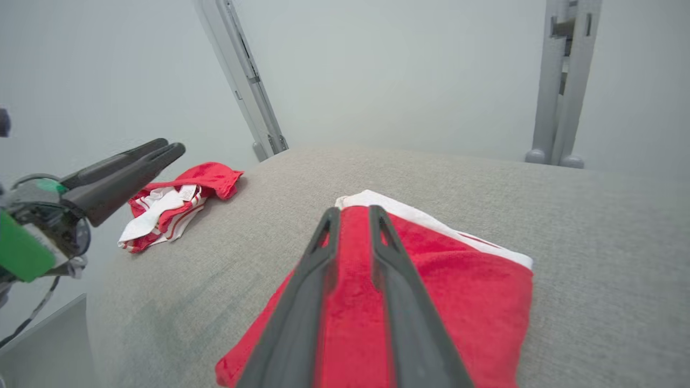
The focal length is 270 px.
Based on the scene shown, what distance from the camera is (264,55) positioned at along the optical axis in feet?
3.336

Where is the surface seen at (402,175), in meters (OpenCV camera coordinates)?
(0.080, -0.025, 0.374)

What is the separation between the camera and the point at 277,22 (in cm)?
88.5

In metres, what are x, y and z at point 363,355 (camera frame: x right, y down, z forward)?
(0.010, 0.093, 0.153)

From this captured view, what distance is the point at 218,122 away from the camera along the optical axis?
3.409 feet

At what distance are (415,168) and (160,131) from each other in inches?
36.03

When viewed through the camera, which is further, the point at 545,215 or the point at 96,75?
the point at 96,75

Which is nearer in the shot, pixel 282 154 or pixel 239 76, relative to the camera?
pixel 282 154

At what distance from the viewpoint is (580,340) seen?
157mm

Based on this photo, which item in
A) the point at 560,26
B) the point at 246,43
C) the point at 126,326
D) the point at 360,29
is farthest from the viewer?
the point at 246,43

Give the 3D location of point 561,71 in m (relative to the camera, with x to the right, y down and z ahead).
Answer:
(0.404, -0.231, 0.489)

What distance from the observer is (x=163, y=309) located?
0.291m

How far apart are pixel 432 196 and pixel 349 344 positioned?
0.204 meters

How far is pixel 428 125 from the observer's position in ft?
2.396

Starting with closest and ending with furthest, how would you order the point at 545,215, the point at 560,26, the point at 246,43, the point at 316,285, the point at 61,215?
the point at 316,285 → the point at 61,215 → the point at 545,215 → the point at 560,26 → the point at 246,43

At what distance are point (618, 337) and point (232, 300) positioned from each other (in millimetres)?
299

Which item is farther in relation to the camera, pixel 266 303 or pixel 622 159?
pixel 622 159

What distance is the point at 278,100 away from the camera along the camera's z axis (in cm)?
111.0

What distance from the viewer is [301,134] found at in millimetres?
1134

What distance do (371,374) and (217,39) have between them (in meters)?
1.170

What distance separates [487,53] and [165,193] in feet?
2.251

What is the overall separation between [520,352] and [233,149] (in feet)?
3.749

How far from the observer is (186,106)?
3.107ft
